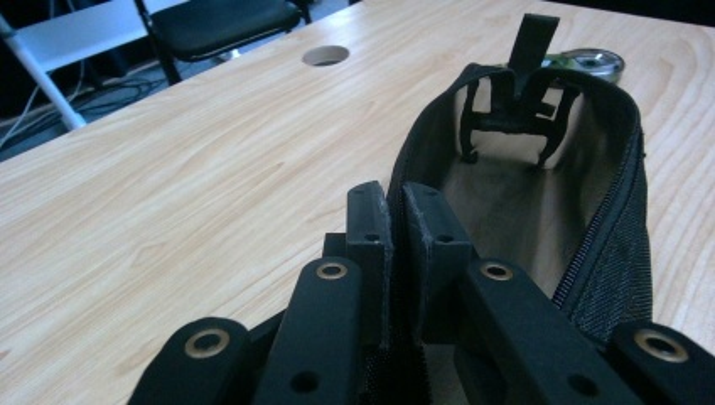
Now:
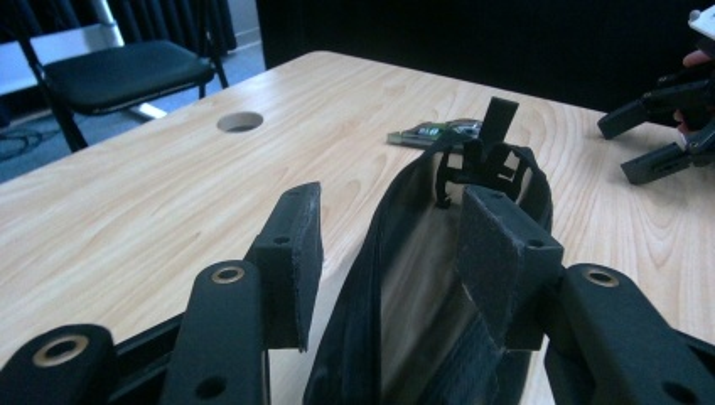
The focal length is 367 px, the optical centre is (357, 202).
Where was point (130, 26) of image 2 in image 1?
out of view
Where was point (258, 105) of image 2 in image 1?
[344, 39]
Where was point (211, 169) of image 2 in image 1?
[296, 102]
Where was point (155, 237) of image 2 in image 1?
[241, 164]
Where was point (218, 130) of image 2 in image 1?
[303, 64]
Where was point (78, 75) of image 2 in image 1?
[179, 22]
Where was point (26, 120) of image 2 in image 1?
[139, 70]
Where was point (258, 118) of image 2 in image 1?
[344, 52]
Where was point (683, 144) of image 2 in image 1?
out of view
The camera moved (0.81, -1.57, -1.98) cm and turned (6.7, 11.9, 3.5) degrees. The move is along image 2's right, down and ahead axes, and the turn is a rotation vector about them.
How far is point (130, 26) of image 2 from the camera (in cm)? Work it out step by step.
Match in image 1: out of view, so can't triangulate
Depth by eye: about 174.3 cm
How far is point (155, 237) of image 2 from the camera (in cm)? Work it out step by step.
Match in image 1: (241, 164)
Lens distortion: small
Corrected for the turn = (241, 164) rotated by (-6.7, -11.9, -3.5) degrees = (150, 216)
Shift in y = 216 - 237 = -21 px
Pixels from centre = 216 - 202 = 14 px
Depth = (focal length * move down - pixels from centre * move ahead) / shift = (367 * (-1.57) - 14 * (-1.98)) / (-21) = (-576.19 - (-27.72)) / (-21) = -548.47 / (-21) = 26.1 cm
